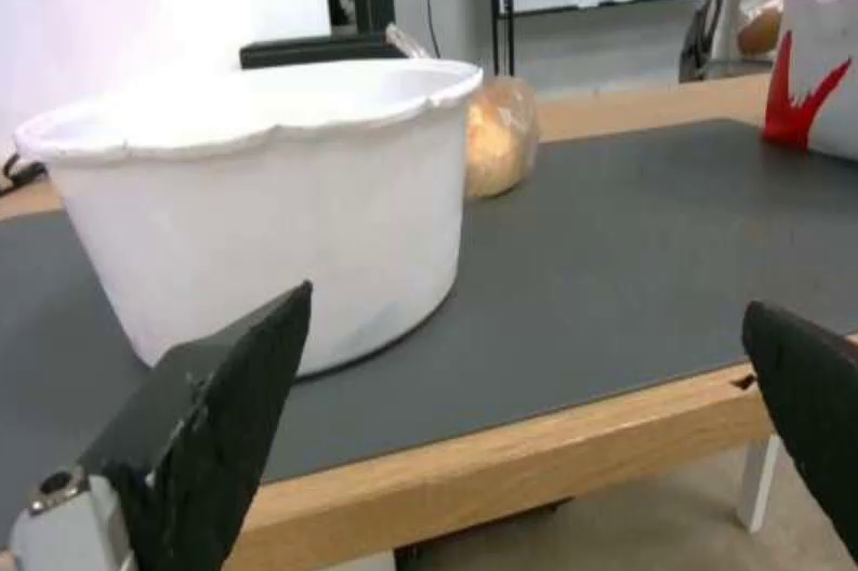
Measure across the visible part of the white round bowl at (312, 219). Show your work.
Physical span: about 17.9 cm
Endpoints: (79, 238), (462, 208)
Span in the image = sqrt((462 - 79)^2 + (238 - 208)^2) = 384 px
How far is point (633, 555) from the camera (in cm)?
112.2
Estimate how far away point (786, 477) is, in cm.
126.8
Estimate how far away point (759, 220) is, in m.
0.375
